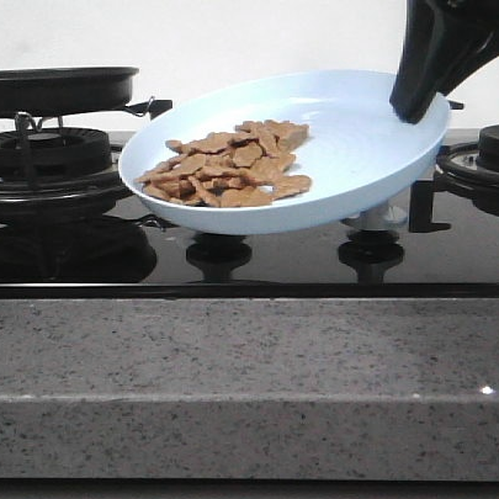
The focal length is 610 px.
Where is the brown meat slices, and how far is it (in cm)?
(250, 165), 33.0 cm
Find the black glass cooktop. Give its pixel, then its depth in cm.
(479, 224), 82.8 cm
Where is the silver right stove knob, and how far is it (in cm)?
(376, 218), 34.6 cm
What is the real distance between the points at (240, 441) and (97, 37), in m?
0.670
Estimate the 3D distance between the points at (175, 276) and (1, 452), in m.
0.633
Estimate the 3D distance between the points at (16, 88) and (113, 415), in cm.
29.8
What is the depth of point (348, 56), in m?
0.751
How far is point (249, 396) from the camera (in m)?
0.234
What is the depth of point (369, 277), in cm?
36.1
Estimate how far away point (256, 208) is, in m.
0.268
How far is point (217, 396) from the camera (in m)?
0.234
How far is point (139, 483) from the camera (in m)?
0.286
